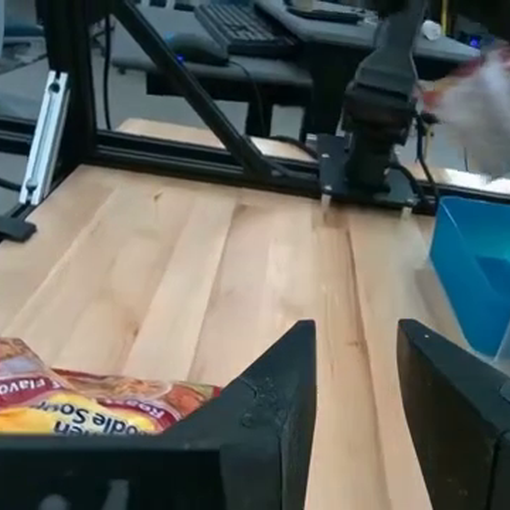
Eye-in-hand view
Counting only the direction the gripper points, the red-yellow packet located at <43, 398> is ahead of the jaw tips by 3 inches.
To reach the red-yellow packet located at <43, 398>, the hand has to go left.
